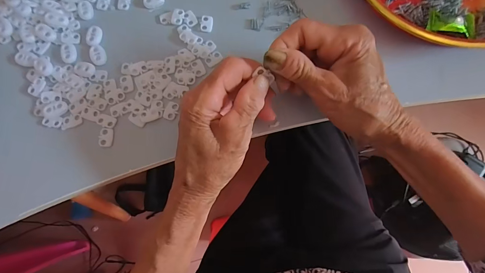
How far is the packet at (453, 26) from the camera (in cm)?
25.6
